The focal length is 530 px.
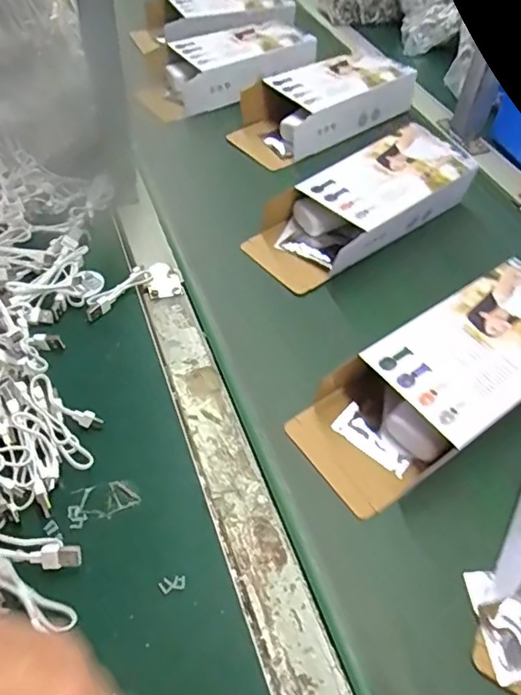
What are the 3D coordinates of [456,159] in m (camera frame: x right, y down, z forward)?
(0.210, -0.203, 0.568)

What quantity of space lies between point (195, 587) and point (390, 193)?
39.8cm

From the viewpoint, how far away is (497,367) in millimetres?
398

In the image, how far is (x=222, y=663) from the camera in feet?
0.994

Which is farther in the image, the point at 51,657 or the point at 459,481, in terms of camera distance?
the point at 459,481

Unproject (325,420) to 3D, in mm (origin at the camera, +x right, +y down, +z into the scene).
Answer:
(52, 58, 418)

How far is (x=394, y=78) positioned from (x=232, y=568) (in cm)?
62.0

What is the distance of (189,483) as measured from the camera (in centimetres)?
36.6

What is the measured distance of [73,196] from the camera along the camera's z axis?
1.783 feet

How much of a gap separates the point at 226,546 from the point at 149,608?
0.202 feet

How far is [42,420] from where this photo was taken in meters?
0.381

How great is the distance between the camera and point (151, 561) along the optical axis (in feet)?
1.101

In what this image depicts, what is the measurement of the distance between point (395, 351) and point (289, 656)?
0.218m

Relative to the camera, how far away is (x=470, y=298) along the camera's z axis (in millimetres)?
438

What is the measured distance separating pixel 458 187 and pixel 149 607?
0.495 m

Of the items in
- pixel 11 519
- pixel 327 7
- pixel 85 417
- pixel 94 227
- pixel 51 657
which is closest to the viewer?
pixel 51 657

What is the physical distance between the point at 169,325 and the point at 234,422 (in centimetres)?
11.5

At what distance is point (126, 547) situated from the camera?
1.119 feet

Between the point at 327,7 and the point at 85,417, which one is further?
the point at 327,7

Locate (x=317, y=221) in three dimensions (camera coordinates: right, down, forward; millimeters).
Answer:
(59, -129, 543)

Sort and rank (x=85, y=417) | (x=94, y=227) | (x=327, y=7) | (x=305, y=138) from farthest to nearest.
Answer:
(x=327, y=7) → (x=305, y=138) → (x=94, y=227) → (x=85, y=417)

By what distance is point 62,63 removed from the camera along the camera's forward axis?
0.555m

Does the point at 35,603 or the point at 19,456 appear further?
the point at 19,456
